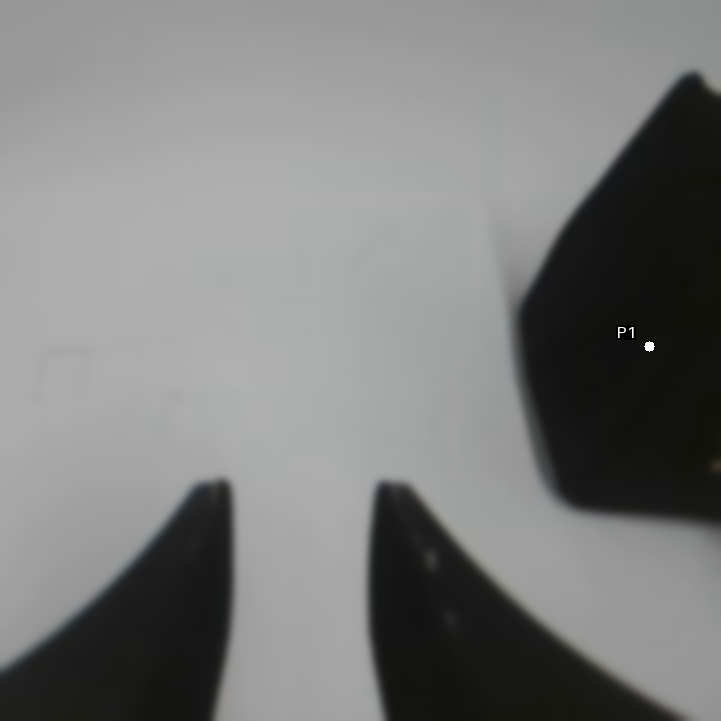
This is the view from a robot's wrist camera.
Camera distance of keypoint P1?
31.5 cm.
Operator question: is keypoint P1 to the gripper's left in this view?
No.
